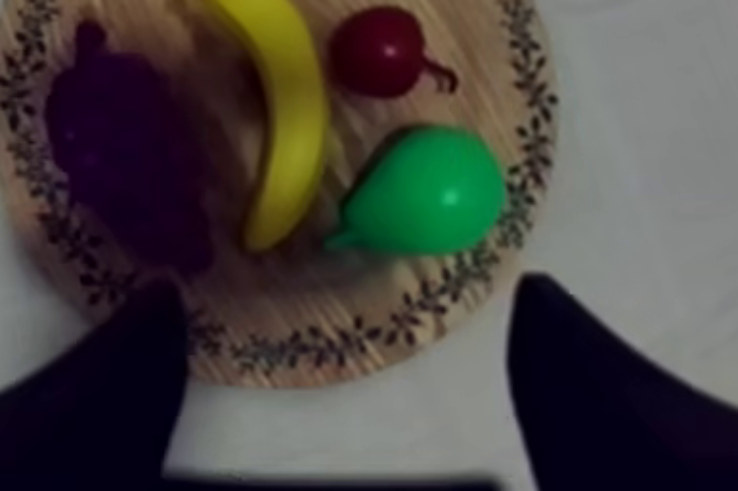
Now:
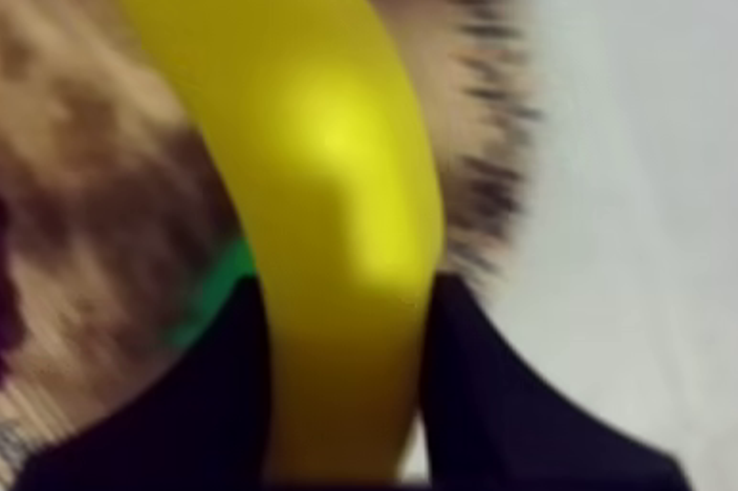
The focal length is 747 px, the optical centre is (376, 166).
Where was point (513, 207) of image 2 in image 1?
[543, 160]
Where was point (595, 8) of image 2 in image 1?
[588, 34]
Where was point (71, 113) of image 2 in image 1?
[248, 86]
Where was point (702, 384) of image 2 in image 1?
[677, 305]
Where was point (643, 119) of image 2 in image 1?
[623, 109]
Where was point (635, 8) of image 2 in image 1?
[615, 35]
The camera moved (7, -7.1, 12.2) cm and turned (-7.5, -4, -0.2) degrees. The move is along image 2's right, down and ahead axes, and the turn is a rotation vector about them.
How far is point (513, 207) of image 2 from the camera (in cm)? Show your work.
Same point in image 1: (543, 160)
Lens distortion: small
Corrected for the turn = (543, 160) rotated by (7.5, 4, 0.2) degrees = (601, 61)
Disparity in y = 61 − 207 = -146 px
Pixels from centre = 61 − 166 = -105 px
Depth = (focal length × move down − pixels from centre × move ahead) / disparity = (747 × (-7.1) − (-105) × 12.2) / (-146) = (-5303.7 − (-1281)) / (-146) = -4022.7 / (-146) = 27.6 cm
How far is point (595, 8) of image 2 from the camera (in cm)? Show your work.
Same point in image 1: (588, 34)
Lens distortion: too large to triangulate
Depth ≈ 29.3 cm
